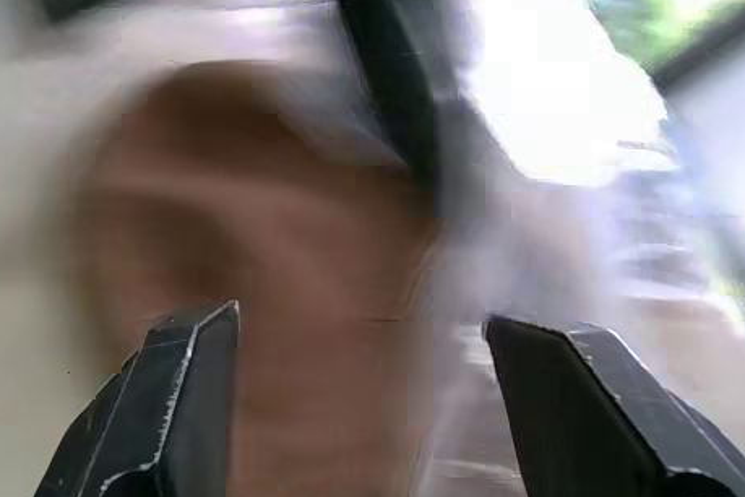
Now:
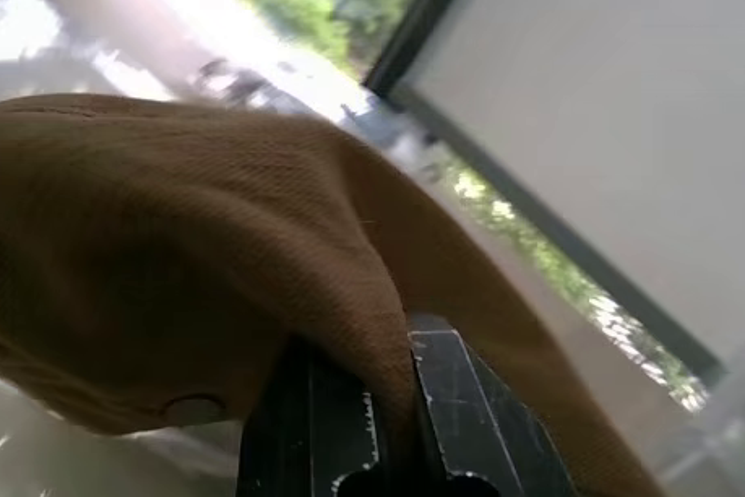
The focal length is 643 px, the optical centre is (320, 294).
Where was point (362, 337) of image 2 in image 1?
moved
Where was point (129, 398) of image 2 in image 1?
on the gripper
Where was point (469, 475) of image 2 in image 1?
on the gripper
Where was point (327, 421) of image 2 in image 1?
on the gripper
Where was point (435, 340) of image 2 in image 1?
on the gripper
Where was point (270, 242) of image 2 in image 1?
moved
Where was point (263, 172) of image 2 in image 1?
moved
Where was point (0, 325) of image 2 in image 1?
on the gripper
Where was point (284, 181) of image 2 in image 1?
moved
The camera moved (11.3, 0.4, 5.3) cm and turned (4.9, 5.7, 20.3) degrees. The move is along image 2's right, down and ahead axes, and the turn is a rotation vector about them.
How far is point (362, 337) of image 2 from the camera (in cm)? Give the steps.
Match in image 1: it moved, so can't triangulate
Depth by eye ≈ 7.3 cm
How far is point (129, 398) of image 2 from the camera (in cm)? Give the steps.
Match in image 1: it moves with the camera, so can't triangulate
Depth by eye ≈ 10.3 cm
